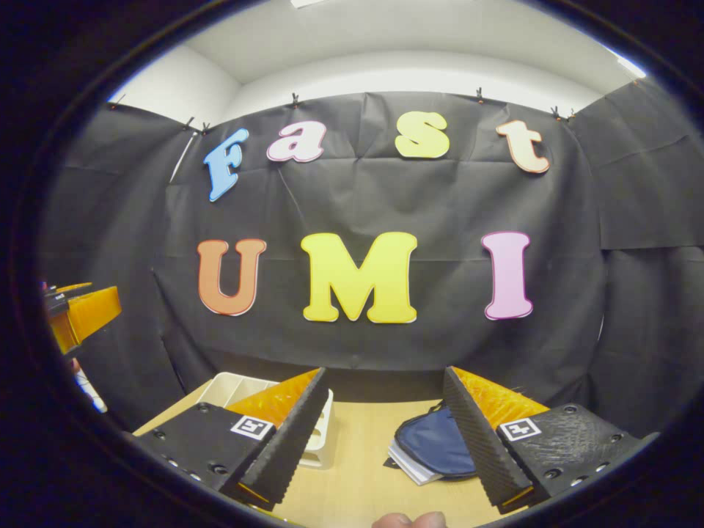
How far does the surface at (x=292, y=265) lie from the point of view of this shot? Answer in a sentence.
In camera coordinates, the surface at (x=292, y=265) has a depth of 80.3 cm.
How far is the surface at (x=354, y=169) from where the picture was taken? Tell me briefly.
The depth of the surface at (x=354, y=169) is 78.2 cm.
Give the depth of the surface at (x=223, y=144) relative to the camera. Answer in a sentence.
The camera is separated from the surface at (x=223, y=144) by 93.4 cm.
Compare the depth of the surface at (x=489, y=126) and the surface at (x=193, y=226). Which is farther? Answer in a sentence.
Of the surface at (x=489, y=126) and the surface at (x=193, y=226), the more remote from the camera is the surface at (x=193, y=226).
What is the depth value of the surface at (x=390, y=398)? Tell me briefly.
The surface at (x=390, y=398) sits 69.3 cm from the camera.
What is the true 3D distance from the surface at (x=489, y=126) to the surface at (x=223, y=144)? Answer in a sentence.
The estimated distance from the surface at (x=223, y=144) to the surface at (x=489, y=126) is 118.5 cm.
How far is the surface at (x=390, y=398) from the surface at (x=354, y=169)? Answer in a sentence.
The direct distance between the surface at (x=390, y=398) and the surface at (x=354, y=169) works out to 89.7 cm.
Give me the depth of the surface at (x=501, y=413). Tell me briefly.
The depth of the surface at (x=501, y=413) is 6.8 cm.
